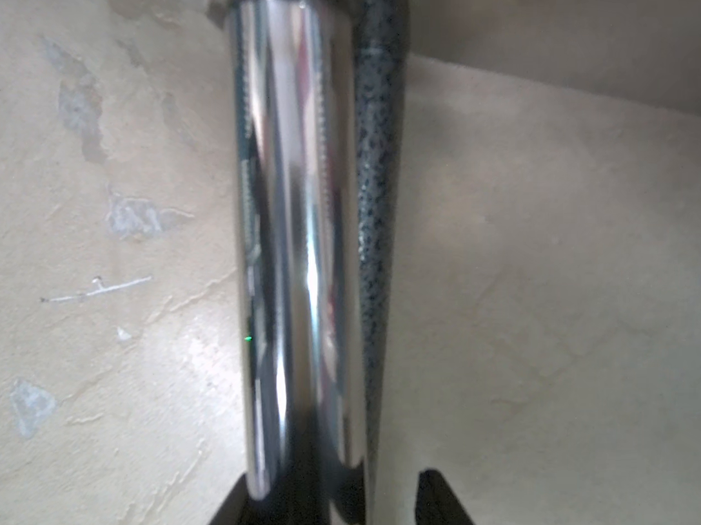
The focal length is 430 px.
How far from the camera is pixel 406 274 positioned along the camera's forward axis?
0.123m

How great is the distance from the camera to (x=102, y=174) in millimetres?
137

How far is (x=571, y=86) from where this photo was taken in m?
0.115

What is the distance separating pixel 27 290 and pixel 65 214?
28mm

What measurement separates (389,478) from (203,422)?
0.193ft

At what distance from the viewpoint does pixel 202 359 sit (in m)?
0.134

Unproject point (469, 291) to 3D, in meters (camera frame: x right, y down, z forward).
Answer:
(0.033, 0.007, 0.121)

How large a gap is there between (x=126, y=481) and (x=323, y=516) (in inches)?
3.89

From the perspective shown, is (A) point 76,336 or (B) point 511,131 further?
(A) point 76,336

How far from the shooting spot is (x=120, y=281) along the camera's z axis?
137mm

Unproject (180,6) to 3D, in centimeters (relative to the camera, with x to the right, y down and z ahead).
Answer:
(-5.2, -7.3, 13.0)

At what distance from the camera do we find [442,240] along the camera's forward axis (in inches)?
4.79

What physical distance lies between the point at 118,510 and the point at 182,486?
25 millimetres

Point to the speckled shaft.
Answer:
(375,273)

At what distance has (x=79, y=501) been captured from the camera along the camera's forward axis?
0.143 metres

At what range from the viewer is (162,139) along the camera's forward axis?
0.133 m

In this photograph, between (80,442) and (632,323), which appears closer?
(632,323)
